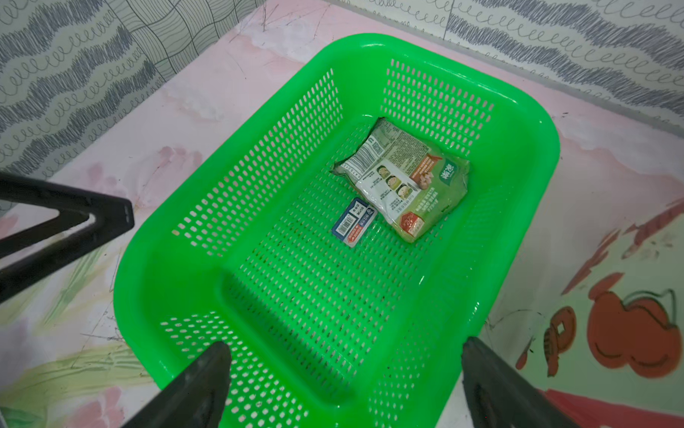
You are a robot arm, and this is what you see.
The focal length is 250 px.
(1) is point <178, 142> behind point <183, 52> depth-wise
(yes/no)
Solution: no
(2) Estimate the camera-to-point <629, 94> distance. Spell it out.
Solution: fourteen inches
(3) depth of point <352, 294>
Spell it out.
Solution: eleven inches
